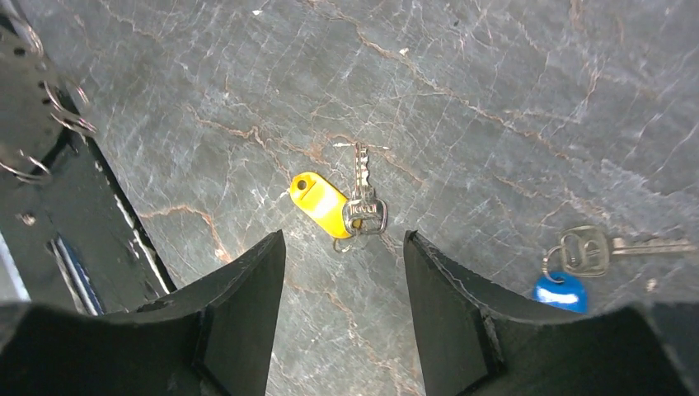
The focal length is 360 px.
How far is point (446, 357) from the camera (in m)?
0.087
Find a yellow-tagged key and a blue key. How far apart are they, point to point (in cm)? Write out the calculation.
Yellow-tagged key: at (316, 197), depth ≈ 21.1 cm
Blue key: at (564, 294), depth ≈ 16.7 cm
Gap in the image plane ≈ 12.9 cm
Depth gap = 21.1 - 16.7 = 4.4 cm
Total distance = √(gap in the image plane² + depth gap²) = √(12.9² + 4.4²) = 13.6 cm
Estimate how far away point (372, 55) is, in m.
0.209
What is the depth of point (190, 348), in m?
0.060
